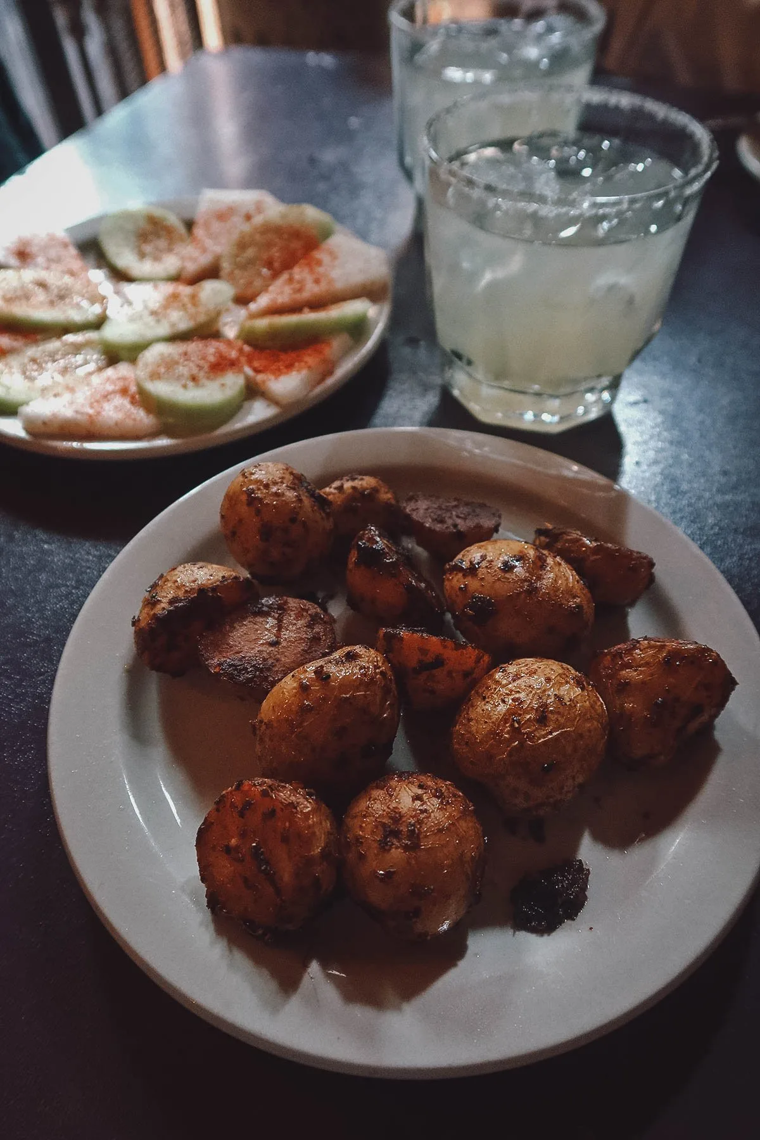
Operator: Which is farther from the spot the photo was taken from, the dark charred bit on plate located at (550, 896) or the jicama slice located at (327, 277)?
Robot: the jicama slice
Operator: Could you tell me how far apart the jicama slice located at (327, 277) and the dark charred bit on plate located at (550, 896) really are?
Robot: 9.4in
Operator: depth from camera for the cucumber slice located at (163, 315)
Robot: 14.0in
